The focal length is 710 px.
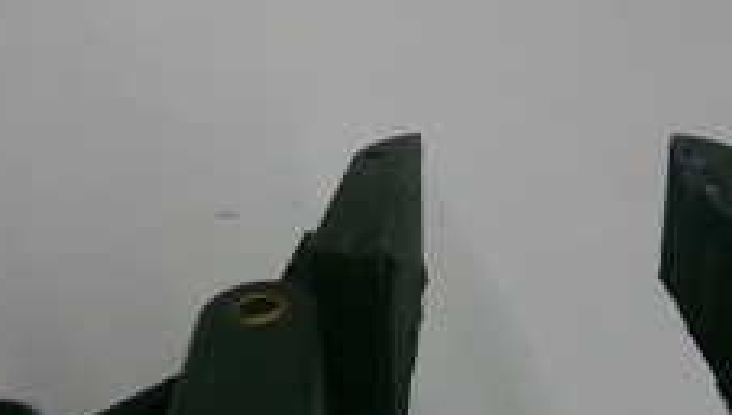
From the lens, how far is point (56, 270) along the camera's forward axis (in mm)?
165

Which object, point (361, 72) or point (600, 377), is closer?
point (600, 377)

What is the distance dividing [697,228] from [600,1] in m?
0.245

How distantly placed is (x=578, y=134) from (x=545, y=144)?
0.018 m

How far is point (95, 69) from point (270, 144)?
1.87 inches

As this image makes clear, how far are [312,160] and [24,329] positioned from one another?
7.9cm

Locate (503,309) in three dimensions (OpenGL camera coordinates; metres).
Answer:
(0.039, -0.029, -0.199)

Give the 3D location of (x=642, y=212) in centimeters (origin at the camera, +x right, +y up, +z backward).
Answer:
(9.8, -0.2, -24.0)

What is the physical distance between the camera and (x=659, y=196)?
0.248 metres

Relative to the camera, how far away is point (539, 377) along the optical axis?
192 millimetres

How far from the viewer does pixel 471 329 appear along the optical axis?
0.192m

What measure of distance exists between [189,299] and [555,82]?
0.157 metres

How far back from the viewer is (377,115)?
0.719ft

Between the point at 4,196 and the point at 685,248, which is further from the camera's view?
the point at 4,196

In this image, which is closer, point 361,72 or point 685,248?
point 685,248

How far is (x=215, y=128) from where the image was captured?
0.645 ft

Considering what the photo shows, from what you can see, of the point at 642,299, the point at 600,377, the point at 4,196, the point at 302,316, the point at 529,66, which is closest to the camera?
the point at 302,316

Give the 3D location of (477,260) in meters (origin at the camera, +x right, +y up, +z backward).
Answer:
(0.033, -0.015, -0.205)

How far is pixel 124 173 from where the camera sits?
18.1 cm

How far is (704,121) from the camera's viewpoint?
0.283 meters

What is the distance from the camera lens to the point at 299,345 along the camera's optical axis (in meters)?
0.066

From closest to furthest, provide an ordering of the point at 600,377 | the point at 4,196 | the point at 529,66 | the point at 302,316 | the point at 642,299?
the point at 302,316 < the point at 4,196 < the point at 600,377 < the point at 642,299 < the point at 529,66
